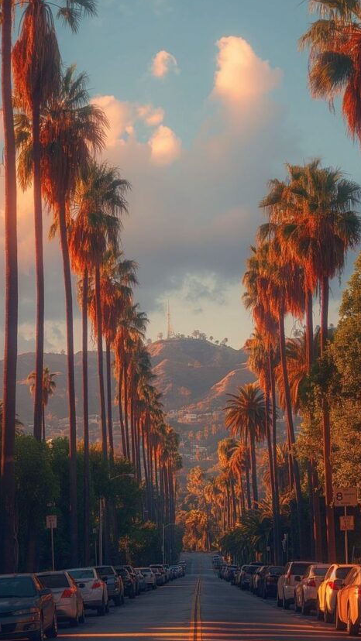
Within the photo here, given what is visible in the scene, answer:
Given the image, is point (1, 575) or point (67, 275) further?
point (67, 275)

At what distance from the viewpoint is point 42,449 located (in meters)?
38.0

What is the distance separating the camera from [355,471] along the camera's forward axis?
41.7 meters

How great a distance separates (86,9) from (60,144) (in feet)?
18.9

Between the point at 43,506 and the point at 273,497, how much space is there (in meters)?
36.4

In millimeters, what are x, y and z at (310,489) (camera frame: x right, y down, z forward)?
(7032, 9171, 54396)

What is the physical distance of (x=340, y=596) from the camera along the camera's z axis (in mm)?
24445

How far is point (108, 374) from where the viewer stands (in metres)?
74.0

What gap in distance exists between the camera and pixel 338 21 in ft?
113

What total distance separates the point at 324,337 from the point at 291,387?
23.8 meters

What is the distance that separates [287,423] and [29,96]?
33763 millimetres

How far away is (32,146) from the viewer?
38874mm

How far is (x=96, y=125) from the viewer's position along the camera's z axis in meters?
41.6

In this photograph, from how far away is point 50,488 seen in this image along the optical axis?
1491 inches

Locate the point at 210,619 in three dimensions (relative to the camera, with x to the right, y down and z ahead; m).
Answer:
(0.85, 8.56, 28.61)

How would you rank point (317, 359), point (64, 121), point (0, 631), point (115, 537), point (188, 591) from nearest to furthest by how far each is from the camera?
point (0, 631)
point (317, 359)
point (64, 121)
point (188, 591)
point (115, 537)

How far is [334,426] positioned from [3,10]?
1899 cm

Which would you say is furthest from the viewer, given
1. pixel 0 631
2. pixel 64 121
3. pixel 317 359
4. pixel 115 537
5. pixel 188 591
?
pixel 115 537

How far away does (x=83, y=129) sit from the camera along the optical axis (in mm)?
41426

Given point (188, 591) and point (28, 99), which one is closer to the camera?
point (28, 99)

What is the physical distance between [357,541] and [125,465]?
73.3 feet

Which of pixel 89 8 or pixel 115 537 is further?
pixel 115 537

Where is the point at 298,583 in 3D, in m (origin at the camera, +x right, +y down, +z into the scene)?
(4.06, 9.03, 34.38)
